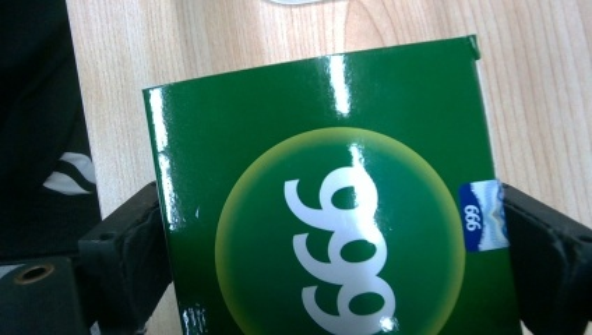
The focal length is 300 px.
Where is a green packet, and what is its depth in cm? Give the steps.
Position in the image: (330, 190)
Edges: (166, 231), (498, 183)
Size in the image = √((498 - 166)² + (231 - 183)²) = 335 px
Actual size ≈ 7.0 cm
Depth = focal length × actual size / size in the image = 300 × 7.0 / 335 = 6.3 cm
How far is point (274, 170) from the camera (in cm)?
6.7
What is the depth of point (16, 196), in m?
0.253
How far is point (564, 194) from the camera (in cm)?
14.7
